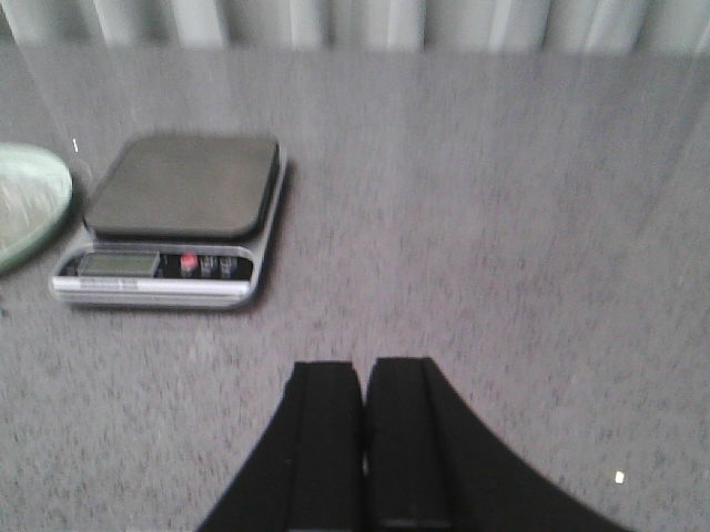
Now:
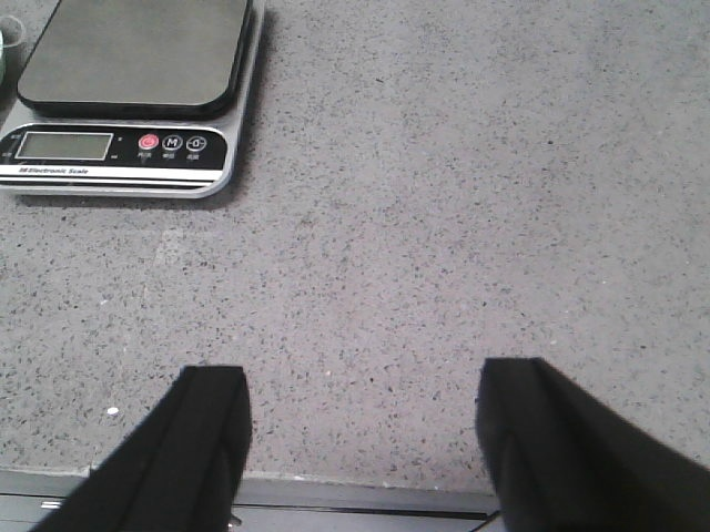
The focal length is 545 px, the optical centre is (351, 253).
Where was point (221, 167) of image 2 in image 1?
[248, 280]
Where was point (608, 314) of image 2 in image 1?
[580, 404]
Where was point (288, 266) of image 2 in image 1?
hidden
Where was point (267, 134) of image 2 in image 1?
[287, 256]
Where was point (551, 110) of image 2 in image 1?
[523, 237]
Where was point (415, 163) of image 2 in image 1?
[410, 278]
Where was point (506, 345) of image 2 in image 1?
hidden
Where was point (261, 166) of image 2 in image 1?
[280, 281]
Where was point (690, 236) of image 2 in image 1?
[647, 339]
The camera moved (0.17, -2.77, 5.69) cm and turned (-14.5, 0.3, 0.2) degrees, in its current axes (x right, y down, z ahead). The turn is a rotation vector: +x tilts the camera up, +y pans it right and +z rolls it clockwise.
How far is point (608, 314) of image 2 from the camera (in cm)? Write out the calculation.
In image 1: (580, 404)
Lens distortion: small
Without the rotation = (580, 404) rotated by (14.5, -0.3, -0.2) degrees = (569, 261)
Shift in y = 261 − 314 = -53 px
Pixels from centre = 261 − 253 = 8 px
Depth = (focal length × move down − pixels from centre × move ahead) ÷ shift = (545 × (-2.77) − 8 × 5.69) ÷ (-53) = (-1509.65 − 45.52) ÷ (-53) = -1555.17 ÷ (-53) = 29.3 cm
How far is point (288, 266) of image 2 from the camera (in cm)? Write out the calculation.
In image 1: hidden, so can't triangulate
Depth ≈ 31.0 cm
